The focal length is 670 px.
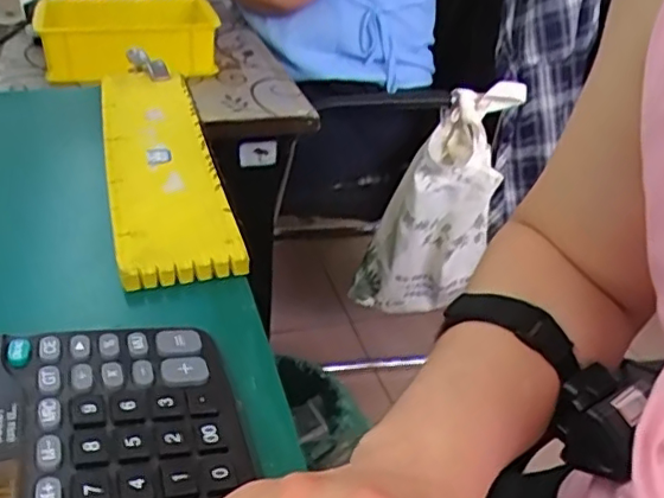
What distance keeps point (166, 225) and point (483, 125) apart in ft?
2.67

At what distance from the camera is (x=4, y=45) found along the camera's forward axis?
92.6 centimetres

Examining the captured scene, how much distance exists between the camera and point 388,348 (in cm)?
162.9

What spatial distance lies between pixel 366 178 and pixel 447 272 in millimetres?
228

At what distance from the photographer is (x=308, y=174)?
1148 mm

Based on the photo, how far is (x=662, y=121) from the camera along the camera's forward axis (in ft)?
0.89

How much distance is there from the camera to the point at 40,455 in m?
0.27

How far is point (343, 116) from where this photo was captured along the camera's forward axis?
1.13 meters

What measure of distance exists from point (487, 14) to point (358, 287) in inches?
25.36

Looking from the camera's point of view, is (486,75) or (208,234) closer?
(208,234)

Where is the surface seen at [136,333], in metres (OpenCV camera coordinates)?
(-0.100, 0.043, 0.338)

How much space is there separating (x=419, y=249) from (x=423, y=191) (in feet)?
0.41

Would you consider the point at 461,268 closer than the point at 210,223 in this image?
No

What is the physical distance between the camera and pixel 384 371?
143.6 centimetres

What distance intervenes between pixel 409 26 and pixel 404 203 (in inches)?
12.15

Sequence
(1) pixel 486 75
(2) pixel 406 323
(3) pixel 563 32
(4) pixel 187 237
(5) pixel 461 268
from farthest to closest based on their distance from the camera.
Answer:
1. (2) pixel 406 323
2. (1) pixel 486 75
3. (5) pixel 461 268
4. (3) pixel 563 32
5. (4) pixel 187 237

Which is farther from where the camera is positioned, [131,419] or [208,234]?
[208,234]

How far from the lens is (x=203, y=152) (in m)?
0.53

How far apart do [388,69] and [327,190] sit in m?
0.23

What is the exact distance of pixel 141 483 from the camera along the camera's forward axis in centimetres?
26.7

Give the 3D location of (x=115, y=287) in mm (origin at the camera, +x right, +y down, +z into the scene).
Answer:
(-339, 60, 1033)

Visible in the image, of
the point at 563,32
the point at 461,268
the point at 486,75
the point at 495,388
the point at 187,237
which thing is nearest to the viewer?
the point at 495,388

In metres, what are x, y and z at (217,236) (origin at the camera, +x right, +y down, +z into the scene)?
(-0.075, -0.008, 0.433)
